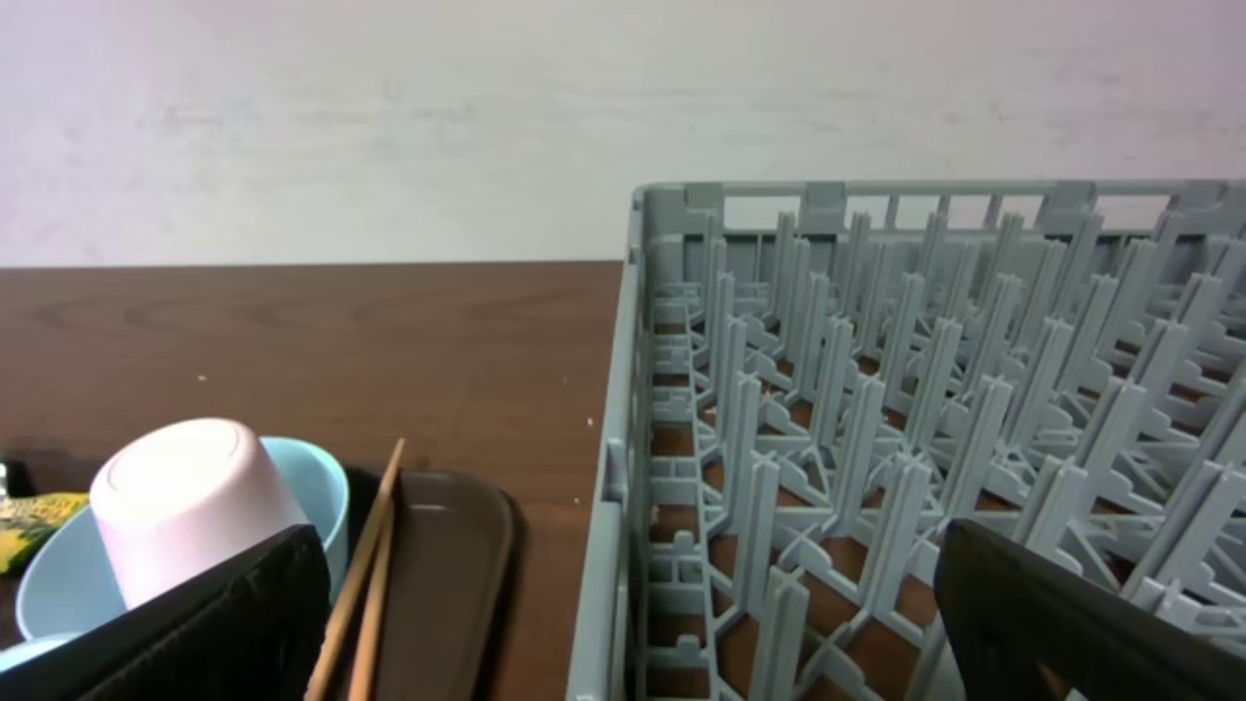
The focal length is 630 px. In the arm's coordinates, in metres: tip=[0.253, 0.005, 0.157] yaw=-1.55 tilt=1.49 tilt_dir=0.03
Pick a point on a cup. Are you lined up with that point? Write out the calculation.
Cup: at (191, 499)
Where the gripper would land if it went straight down: below the picture
Offset right in the picture ≈ -0.160 m
Offset up in the picture ≈ 0.105 m
Picture right, in the arm's axes = (cos(yaw), sin(yaw)) = (cos(-1.55), sin(-1.55)) = (0.021, -1.000)
Picture up, in the arm's axes = (-sin(yaw), cos(yaw)) = (1.000, 0.021)
Move = offset right × picture right + offset up × picture up = -0.160 × (0.021, -1.000) + 0.105 × (1.000, 0.021) = (0.102, 0.162) m
Goal = tip + move = (0.253, 0.005) + (0.102, 0.162) = (0.355, 0.167) m
Distance to move = √(0.102² + 0.162²) = 0.191 m
Lined up (within 0.02 m)? 0.191 ≥ 0.02, so no
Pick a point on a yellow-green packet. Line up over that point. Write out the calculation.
Yellow-green packet: at (36, 515)
Where the gripper would land if it went straight down: below the picture
Offset right in the picture ≈ -0.304 m
Offset up in the picture ≈ 0.168 m
Picture right, in the arm's axes = (cos(yaw), sin(yaw)) = (cos(-1.55), sin(-1.55)) = (0.021, -1.000)
Picture up, in the arm's axes = (-sin(yaw), cos(yaw)) = (1.000, 0.021)
Move = offset right × picture right + offset up × picture up = -0.304 × (0.021, -1.000) + 0.168 × (1.000, 0.021) = (0.162, 0.308) m
Goal = tip + move = (0.253, 0.005) + (0.162, 0.308) = (0.415, 0.313) m
Distance to move = √(0.162² + 0.308²) = 0.348 m
Lined up before moving (within 0.02 m)? 0.348 ≥ 0.02, so no
